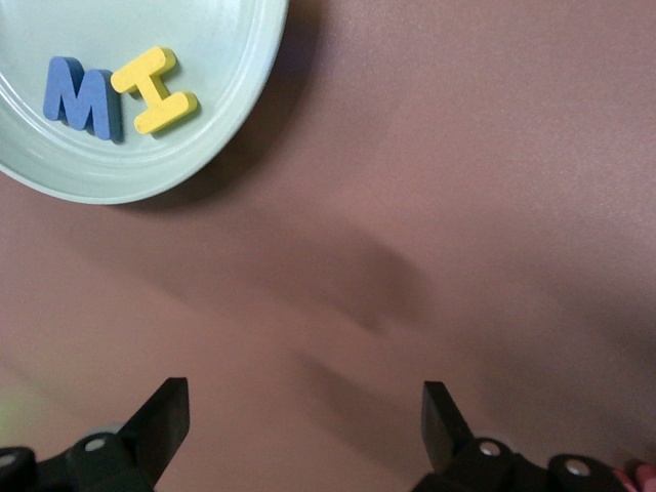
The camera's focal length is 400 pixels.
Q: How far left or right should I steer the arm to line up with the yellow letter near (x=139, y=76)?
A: Approximately 8 centimeters to the left.
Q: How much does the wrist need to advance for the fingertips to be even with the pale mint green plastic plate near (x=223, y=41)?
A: 2 centimeters from the fingertips.
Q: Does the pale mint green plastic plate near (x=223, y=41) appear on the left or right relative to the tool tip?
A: My answer: left.
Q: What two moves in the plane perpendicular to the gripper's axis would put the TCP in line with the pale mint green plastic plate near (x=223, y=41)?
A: Move 4 centimeters to the left and 15 centimeters up.
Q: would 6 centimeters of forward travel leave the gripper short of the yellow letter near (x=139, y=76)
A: no
